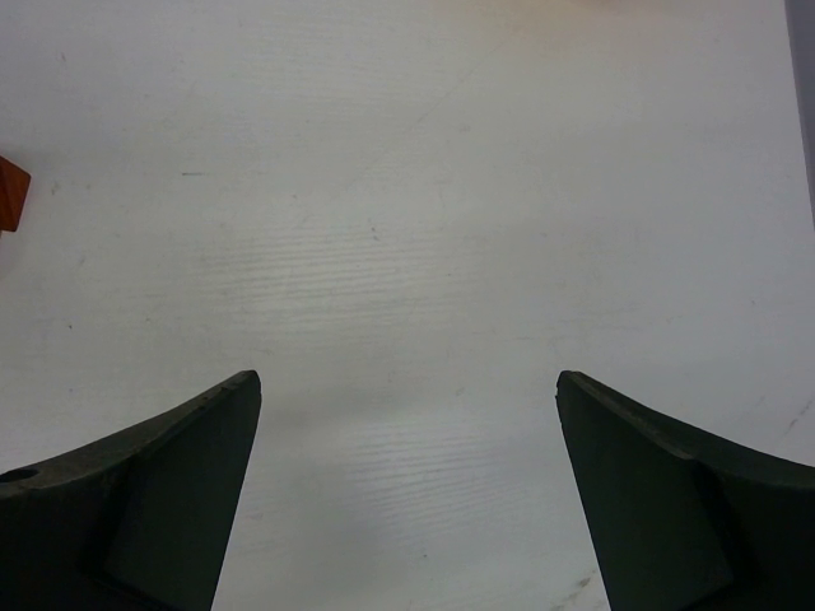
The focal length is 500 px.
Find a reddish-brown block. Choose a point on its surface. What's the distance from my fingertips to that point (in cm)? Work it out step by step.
Where the fingertips would meet: pixel (412, 373), depth ≈ 14.9 cm
Reddish-brown block: pixel (15, 181), depth ≈ 22.1 cm
Ahead = object depth - fingertip depth = 22.1 - 14.9 = 7.2 cm
Right of the fingertips ≈ -17.8 cm
Down from the fingertips ≈ -7.7 cm
Total distance = √(ahead² + right² + down²) = √(7.2² + (-17.8)² + (-7.7)²) = 20.7 cm
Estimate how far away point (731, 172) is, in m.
0.320
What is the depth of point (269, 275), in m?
0.251
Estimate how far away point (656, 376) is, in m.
0.297
